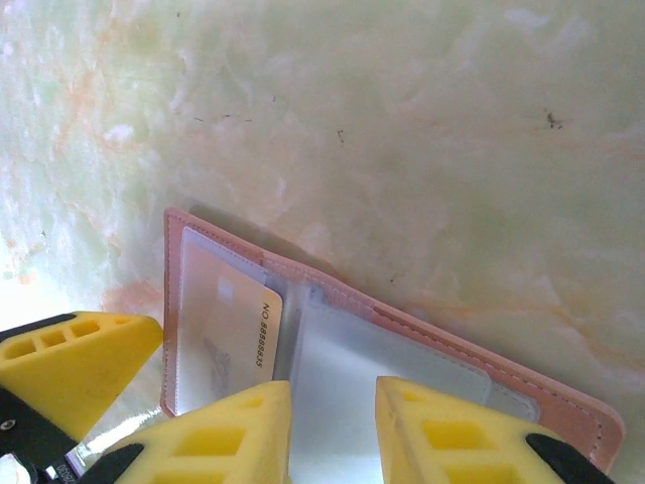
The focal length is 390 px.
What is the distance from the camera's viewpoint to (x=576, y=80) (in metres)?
0.076

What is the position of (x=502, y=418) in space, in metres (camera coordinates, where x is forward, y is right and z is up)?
(0.069, 0.031, -0.031)

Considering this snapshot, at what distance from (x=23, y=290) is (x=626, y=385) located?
41.4 cm

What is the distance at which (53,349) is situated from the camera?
0.154m

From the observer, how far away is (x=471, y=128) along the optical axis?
0.090 m

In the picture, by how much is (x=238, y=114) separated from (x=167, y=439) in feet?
0.345

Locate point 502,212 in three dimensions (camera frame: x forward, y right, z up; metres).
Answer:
(0.088, 0.040, 0.007)

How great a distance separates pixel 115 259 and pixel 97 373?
0.221 ft

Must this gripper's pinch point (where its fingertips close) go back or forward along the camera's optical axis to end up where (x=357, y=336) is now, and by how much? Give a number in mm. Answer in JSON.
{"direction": "forward", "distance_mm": 21}

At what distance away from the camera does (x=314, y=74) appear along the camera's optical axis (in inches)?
4.48

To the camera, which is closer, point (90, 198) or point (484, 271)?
point (484, 271)

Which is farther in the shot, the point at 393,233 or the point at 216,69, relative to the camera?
the point at 216,69

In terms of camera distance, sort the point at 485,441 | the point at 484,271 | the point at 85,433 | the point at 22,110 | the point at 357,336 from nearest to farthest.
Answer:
the point at 485,441 → the point at 484,271 → the point at 357,336 → the point at 85,433 → the point at 22,110

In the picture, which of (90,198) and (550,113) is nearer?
(550,113)

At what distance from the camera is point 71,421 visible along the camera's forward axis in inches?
6.61

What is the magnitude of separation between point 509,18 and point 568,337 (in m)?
0.069

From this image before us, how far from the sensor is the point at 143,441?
0.065 m

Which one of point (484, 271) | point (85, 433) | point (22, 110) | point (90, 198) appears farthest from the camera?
point (22, 110)

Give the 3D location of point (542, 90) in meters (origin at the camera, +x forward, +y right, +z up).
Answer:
(0.080, 0.045, 0.031)

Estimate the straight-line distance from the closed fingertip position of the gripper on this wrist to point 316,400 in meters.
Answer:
0.035

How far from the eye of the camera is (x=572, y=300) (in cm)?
8.2

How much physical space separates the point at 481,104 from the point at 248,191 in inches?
3.22

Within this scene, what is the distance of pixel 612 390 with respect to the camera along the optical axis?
0.263 ft

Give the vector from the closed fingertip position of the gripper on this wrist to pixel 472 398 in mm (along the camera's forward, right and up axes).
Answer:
(4, 35, -2)

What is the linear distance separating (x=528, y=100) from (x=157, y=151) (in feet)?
0.483

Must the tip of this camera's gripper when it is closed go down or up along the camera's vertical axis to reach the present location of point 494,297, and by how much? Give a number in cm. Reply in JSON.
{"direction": "up", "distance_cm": 2.3}

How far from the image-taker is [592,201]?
7.7cm
